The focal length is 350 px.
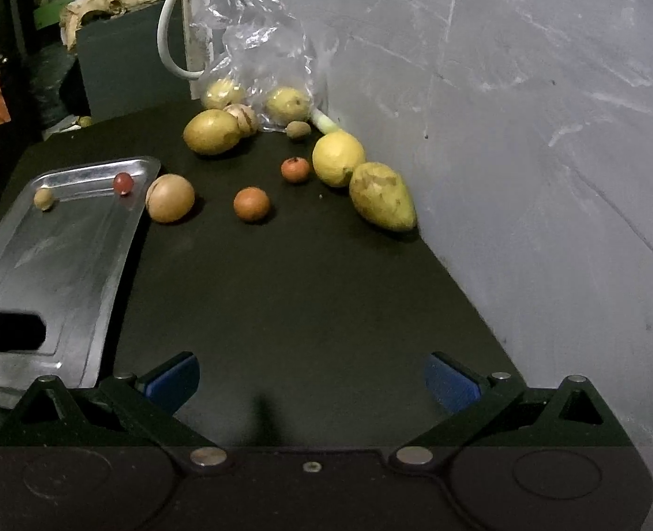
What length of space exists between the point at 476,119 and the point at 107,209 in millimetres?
358

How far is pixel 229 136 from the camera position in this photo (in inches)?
14.43

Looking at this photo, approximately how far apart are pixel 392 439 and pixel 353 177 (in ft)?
0.715

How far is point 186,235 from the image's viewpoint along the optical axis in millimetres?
301

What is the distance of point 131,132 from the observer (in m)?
0.430

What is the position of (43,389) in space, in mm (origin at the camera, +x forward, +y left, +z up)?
(66, 74, -33)

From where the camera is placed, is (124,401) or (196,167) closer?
(124,401)

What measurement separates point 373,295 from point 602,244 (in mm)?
174

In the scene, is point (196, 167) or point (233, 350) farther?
point (196, 167)

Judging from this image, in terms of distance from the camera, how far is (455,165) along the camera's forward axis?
0.852 ft

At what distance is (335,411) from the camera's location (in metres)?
0.210

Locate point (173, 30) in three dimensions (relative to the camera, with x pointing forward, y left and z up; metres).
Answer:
(0.871, 0.488, 0.765)

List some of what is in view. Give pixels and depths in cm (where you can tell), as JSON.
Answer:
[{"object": "round tan fruit", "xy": [170, 197], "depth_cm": 29.2}, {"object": "grey wall", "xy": [542, 111], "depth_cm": 16.9}, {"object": "clear plastic bag", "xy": [261, 40]}, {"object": "lemon", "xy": [337, 158], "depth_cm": 32.5}, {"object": "black table", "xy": [308, 285], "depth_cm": 27.5}, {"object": "spotted mango", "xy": [381, 196], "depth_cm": 29.4}]

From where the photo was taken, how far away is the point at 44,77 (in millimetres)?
1077

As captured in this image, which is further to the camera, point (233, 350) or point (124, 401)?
point (233, 350)

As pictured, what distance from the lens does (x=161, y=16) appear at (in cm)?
46.7

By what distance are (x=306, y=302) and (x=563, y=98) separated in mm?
227

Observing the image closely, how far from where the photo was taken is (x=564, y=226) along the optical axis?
18.0 cm
